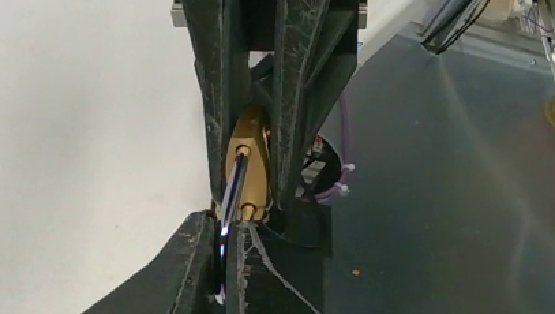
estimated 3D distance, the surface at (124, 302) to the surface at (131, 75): 63 cm
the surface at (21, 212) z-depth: 57 cm
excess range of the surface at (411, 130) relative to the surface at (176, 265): 69 cm
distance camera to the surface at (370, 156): 75 cm
